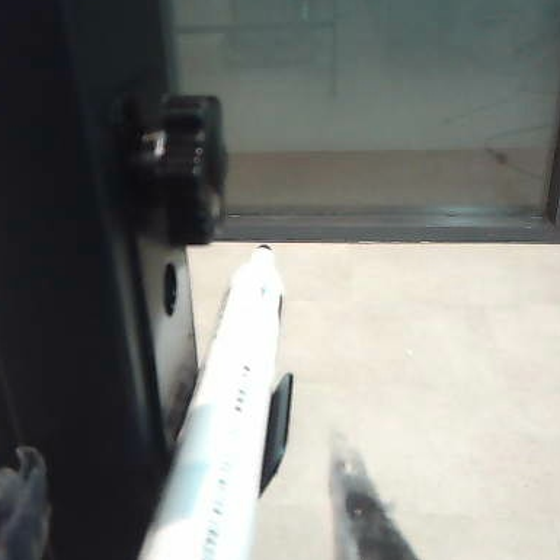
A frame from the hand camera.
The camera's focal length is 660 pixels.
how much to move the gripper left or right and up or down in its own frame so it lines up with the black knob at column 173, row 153 Shift 0.1 centimeters left and 4.3 centimeters up.
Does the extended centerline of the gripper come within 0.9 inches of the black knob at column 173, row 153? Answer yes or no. no
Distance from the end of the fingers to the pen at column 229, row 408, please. Around 2.0 centimeters, I'd say.
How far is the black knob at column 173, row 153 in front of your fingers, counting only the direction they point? 1.8 centimeters more.
